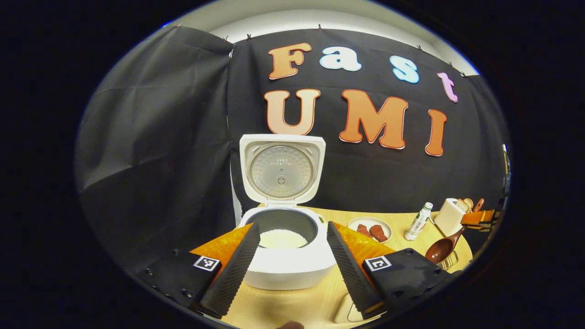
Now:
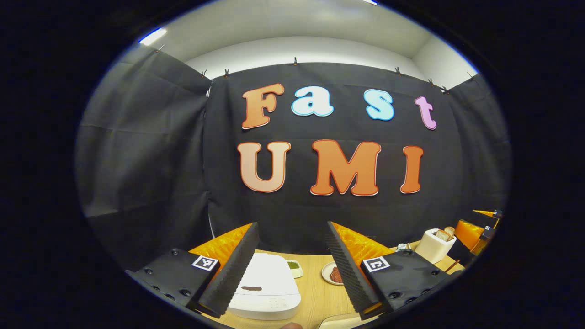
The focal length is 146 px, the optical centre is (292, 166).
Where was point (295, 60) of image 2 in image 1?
[319, 26]
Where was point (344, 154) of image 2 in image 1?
[373, 105]
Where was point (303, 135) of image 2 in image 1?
[332, 85]
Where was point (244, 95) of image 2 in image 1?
[270, 52]
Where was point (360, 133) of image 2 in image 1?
[388, 89]
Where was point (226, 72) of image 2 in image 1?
[249, 36]
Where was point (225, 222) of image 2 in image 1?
hidden
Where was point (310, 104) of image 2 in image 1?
[338, 60]
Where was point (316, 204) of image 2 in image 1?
[344, 151]
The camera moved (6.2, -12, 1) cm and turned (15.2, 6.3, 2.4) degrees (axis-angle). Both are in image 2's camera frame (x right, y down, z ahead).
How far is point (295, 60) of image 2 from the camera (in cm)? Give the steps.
In image 1: (319, 26)
Lens distortion: too large to triangulate
Estimated depth ≈ 81.5 cm
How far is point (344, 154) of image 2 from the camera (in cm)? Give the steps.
In image 1: (373, 105)
Lens distortion: too large to triangulate
Estimated depth ≈ 70.3 cm
